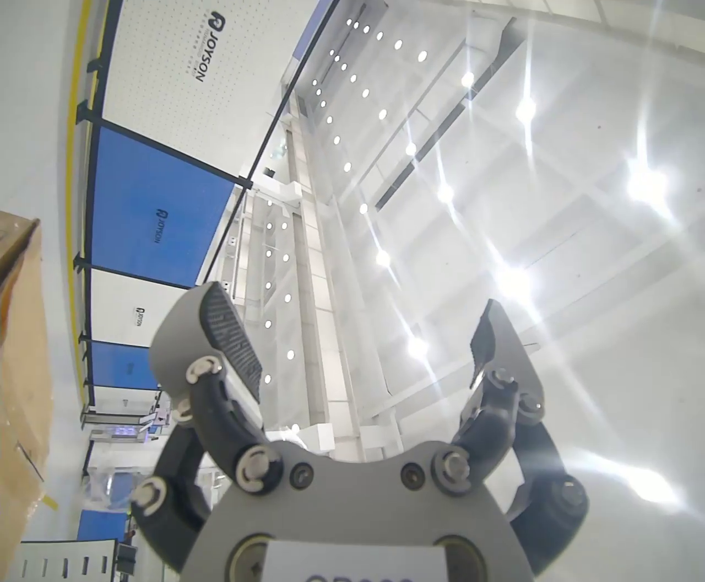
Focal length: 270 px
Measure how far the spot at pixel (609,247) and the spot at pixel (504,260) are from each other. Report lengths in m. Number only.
1.89
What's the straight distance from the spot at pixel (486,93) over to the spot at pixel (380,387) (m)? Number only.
8.02
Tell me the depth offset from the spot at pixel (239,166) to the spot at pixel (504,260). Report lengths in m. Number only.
3.91
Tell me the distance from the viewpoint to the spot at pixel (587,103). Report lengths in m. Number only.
4.82
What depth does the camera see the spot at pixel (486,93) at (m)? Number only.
6.29
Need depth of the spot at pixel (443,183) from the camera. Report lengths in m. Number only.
7.15
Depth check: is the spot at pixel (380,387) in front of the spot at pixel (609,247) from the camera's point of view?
No
